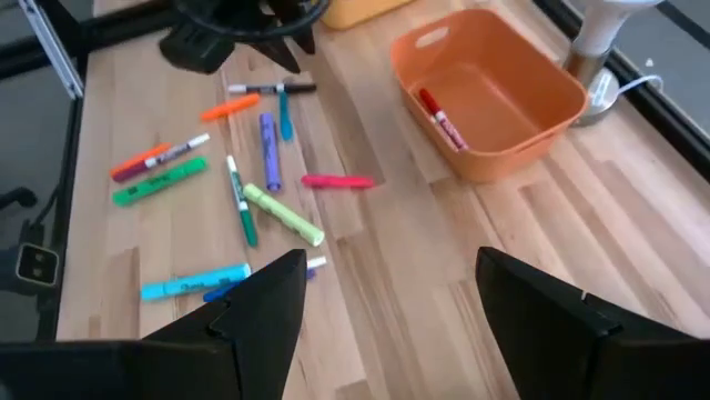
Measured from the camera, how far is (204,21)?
24.2 centimetres

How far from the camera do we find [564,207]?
0.387m

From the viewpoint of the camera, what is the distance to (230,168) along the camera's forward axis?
458 mm

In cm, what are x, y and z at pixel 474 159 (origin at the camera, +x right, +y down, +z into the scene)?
(11.0, -4.0, 35.4)

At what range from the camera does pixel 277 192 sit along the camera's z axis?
442 millimetres

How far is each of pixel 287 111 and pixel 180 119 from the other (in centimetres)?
16.6

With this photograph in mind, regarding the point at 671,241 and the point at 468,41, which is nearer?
the point at 671,241

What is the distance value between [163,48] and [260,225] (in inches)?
8.63

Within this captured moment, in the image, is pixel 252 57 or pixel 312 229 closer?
pixel 312 229

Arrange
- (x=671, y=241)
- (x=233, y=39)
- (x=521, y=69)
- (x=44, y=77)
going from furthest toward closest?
(x=44, y=77), (x=521, y=69), (x=671, y=241), (x=233, y=39)

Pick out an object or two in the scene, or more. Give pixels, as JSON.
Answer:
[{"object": "red marker", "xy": [440, 117]}]

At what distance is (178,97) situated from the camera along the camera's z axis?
1.805 ft

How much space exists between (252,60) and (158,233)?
30.4 centimetres

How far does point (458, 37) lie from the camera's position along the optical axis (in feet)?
1.512

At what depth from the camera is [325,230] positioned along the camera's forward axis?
410mm

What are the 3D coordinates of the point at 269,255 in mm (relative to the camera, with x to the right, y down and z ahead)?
(-105, 61, 404)

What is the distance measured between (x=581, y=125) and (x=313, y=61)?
379 millimetres

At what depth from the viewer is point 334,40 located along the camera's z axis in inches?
22.29
